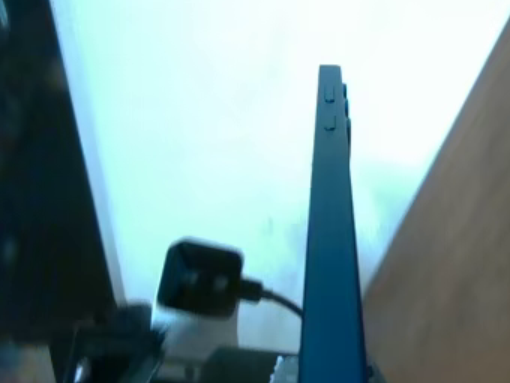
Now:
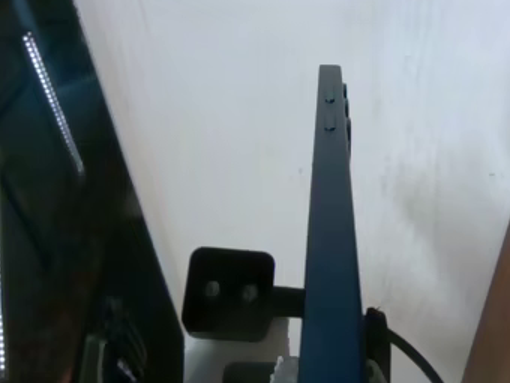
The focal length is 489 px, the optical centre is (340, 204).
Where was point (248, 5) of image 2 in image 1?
out of view
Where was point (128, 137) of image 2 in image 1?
[61, 16]
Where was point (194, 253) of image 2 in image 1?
moved
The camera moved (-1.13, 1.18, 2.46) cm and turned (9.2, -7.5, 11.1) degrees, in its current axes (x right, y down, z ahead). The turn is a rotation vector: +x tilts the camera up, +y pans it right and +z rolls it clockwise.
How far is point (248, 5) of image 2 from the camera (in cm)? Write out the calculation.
In image 1: out of view, so can't triangulate
Depth by eye ~ 36.1 cm
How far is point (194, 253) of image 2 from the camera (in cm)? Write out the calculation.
In image 1: it moved, so can't triangulate
Depth by eye ~ 24.4 cm
